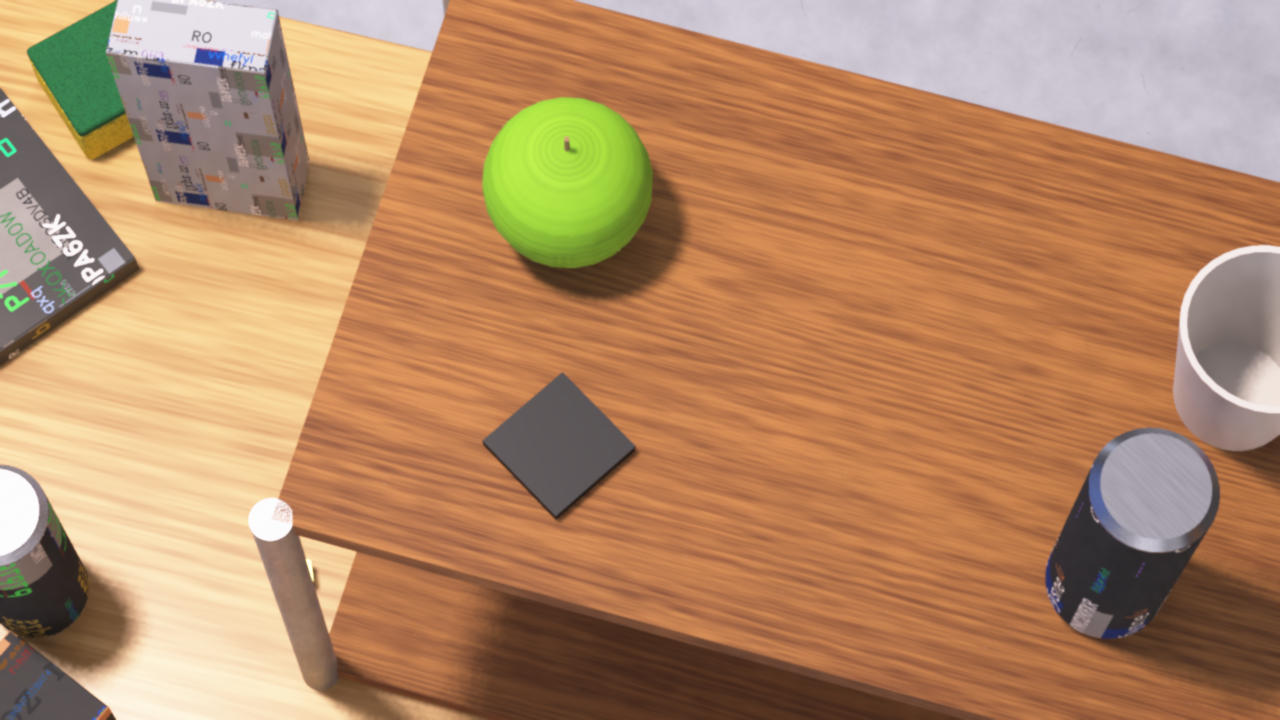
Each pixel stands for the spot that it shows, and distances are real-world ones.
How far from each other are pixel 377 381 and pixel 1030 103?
1.269 m

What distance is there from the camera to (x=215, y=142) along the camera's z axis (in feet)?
5.179

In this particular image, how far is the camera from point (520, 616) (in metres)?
1.566

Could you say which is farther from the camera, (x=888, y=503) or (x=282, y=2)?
(x=282, y=2)

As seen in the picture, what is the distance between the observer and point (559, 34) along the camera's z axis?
4.651 ft

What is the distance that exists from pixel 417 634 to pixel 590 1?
1086mm

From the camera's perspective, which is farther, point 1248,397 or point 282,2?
point 282,2

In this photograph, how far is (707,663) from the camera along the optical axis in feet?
5.113

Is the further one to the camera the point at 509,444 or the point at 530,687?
the point at 530,687

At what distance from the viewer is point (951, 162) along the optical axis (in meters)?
1.396

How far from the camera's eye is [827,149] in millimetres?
1398

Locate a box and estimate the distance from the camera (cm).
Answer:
[211,104], 153.5 cm

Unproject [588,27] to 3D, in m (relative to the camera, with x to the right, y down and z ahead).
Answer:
(-0.024, -0.158, 1.419)

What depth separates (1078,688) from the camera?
1305mm

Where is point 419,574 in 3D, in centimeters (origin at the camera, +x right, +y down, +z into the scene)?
(-11.6, 11.3, 157.4)

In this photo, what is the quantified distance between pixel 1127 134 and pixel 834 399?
121.8 cm

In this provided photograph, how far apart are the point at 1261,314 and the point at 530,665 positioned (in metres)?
0.440

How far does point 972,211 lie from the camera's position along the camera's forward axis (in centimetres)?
138.7
